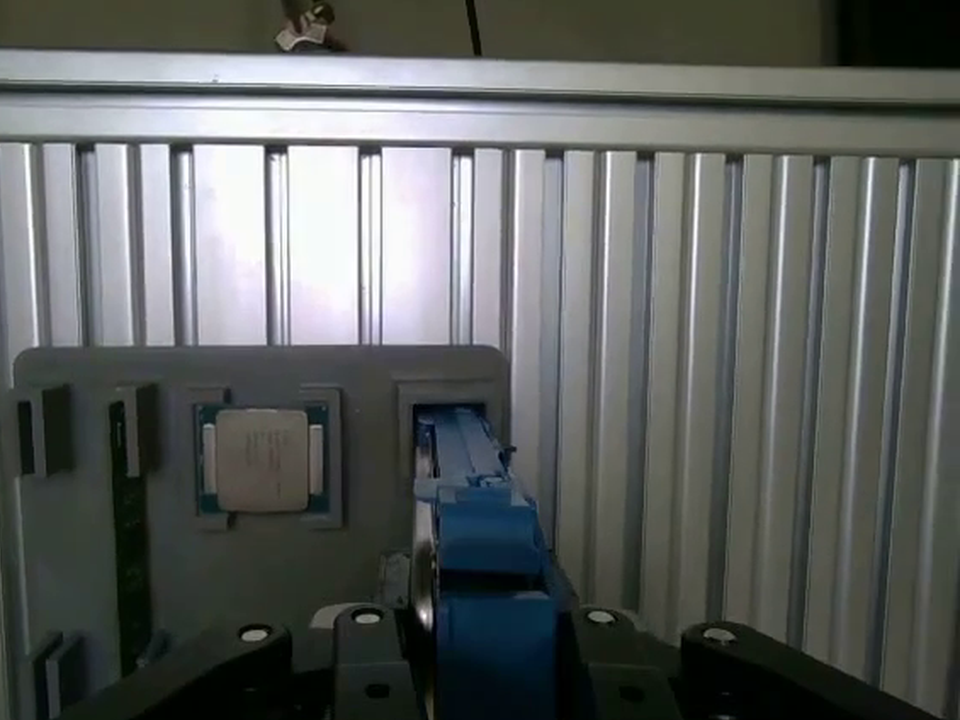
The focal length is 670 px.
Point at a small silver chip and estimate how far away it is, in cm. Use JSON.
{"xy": [264, 467], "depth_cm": 26.9}
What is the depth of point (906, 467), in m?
0.309
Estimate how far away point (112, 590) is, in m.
0.261
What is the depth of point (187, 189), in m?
0.280
